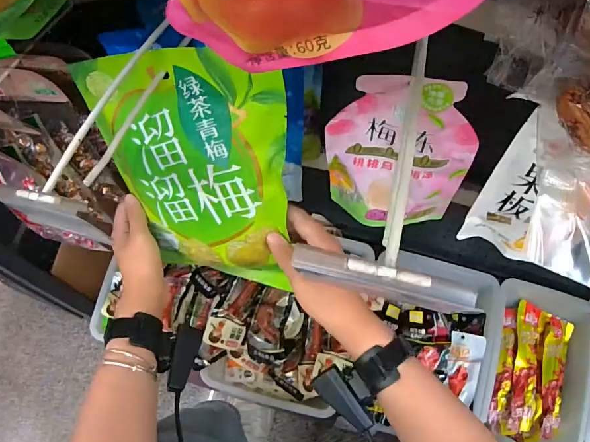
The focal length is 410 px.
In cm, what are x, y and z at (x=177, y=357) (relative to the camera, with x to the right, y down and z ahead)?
(-11.9, 13.4, 38.2)

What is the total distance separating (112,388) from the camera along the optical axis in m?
0.304

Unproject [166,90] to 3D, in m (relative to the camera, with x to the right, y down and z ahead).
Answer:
(-0.104, -0.110, 0.314)

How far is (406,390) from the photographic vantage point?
0.312m

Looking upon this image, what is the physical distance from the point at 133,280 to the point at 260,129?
198mm

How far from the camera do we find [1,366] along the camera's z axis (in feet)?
2.696

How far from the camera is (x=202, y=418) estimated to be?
19.75 inches

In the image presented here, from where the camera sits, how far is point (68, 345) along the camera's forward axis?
0.866 metres

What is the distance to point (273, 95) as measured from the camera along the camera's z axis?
28.7cm

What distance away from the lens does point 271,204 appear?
35.6 centimetres

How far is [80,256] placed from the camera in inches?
24.87

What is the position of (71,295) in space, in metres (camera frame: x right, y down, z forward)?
(-0.399, 0.120, 0.643)

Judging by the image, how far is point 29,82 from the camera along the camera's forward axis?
13.27 inches
